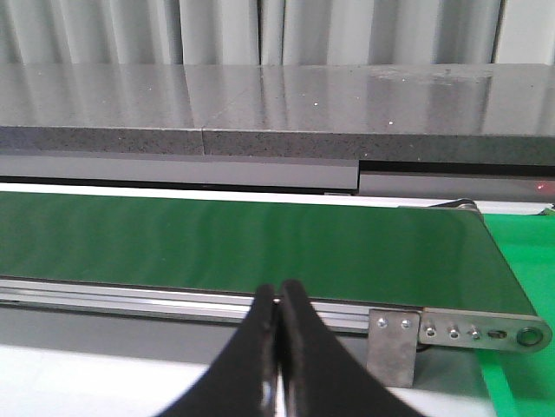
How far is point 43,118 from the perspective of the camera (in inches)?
26.57

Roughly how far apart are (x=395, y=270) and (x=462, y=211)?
0.426ft

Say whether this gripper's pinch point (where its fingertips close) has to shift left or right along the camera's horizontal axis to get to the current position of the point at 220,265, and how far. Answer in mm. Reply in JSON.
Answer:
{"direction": "left", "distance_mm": 47}

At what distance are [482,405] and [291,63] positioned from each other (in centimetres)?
103.3

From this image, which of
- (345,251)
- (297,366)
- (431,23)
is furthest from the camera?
(431,23)

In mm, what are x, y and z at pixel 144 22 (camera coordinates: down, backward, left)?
(-502, -1229, 372)

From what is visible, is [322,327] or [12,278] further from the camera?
[12,278]

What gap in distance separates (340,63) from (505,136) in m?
0.72

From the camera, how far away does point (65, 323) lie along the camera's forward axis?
0.39 metres

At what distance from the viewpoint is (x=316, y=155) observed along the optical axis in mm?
592

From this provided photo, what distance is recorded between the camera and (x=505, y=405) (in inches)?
10.49

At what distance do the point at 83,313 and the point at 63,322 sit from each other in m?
0.02

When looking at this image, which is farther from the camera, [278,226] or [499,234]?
[499,234]

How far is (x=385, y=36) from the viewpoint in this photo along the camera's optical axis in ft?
3.77

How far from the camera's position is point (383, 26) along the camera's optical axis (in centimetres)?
113.4

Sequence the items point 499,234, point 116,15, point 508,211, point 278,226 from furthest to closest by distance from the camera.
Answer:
point 116,15 → point 508,211 → point 499,234 → point 278,226

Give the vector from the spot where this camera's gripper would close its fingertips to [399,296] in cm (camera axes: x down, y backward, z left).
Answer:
(3.7, -18.6, -8.5)

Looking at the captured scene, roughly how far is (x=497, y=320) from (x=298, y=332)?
0.25 metres

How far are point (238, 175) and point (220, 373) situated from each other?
0.57 meters

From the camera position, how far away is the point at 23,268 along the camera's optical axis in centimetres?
34.5

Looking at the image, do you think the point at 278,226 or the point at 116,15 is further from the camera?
the point at 116,15

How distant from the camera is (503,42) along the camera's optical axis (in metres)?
1.06

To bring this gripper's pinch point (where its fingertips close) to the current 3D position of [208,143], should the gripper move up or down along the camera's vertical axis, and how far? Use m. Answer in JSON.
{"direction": "up", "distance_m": 0.110}

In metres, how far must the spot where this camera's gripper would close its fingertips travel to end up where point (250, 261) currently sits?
0.23

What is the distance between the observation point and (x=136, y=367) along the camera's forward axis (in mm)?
343

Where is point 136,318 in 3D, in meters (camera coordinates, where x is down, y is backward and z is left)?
(0.110, -0.394, 0.127)

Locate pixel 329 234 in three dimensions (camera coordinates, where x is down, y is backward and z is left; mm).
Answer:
(32, -385, -50)
